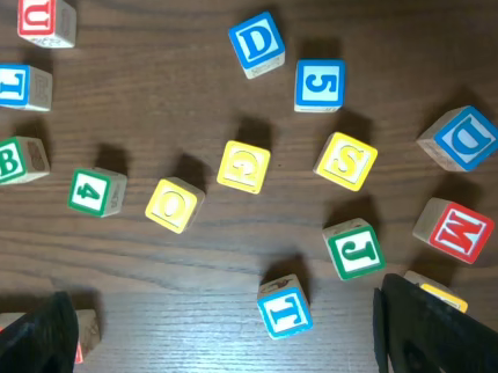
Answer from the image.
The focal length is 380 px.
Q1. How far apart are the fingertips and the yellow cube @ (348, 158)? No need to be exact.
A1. Roughly 177 mm.

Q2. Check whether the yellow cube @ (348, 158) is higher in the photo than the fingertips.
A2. Yes.

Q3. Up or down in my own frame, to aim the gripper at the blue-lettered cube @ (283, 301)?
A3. Down.

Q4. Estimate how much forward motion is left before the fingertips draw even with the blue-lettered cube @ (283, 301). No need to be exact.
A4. Roughly 124 mm.

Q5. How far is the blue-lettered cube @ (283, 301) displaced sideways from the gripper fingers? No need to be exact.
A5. Right 44 mm.

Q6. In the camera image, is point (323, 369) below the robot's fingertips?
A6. Yes.

